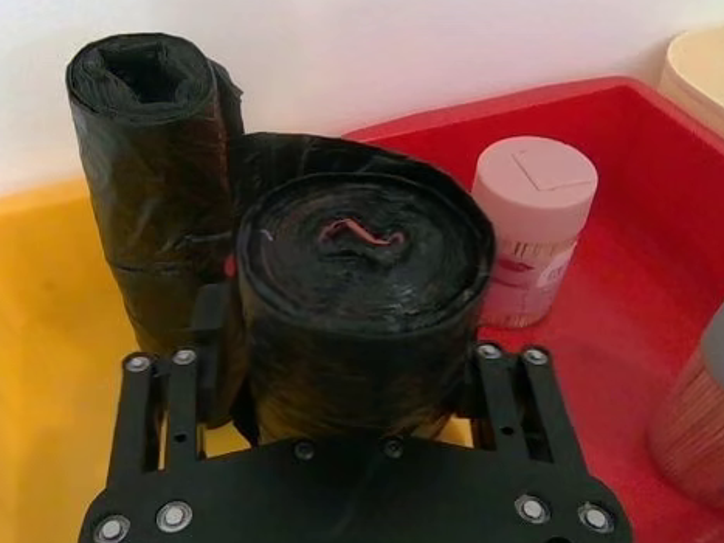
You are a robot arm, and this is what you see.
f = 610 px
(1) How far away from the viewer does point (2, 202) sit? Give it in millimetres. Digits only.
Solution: 284
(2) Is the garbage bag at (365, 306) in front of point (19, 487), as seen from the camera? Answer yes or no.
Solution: yes
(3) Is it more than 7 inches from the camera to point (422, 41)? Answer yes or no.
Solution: yes
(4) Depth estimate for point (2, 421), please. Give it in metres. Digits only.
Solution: 0.256
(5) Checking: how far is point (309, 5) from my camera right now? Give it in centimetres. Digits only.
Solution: 28.7
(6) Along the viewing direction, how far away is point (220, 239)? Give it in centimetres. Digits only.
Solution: 20.1
